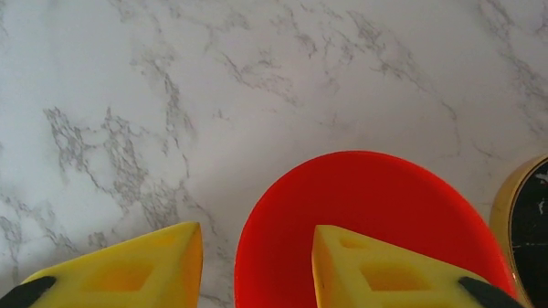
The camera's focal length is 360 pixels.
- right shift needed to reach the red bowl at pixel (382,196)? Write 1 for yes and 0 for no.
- 1
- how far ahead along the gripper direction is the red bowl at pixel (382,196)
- 28 millimeters
